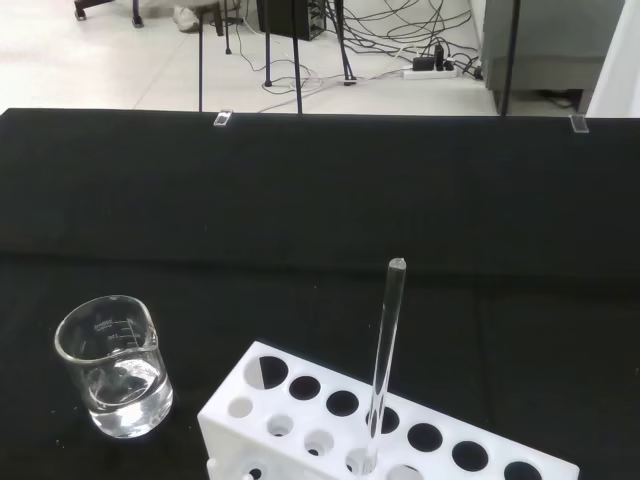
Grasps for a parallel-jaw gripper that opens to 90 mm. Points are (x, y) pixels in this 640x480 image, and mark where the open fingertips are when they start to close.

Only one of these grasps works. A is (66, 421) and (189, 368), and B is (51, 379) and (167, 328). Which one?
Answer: B

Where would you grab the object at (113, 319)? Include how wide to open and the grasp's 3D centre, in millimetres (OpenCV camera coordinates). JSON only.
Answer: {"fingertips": [[50, 377], [168, 328]], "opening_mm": 90, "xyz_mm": [-162, 85, 472]}

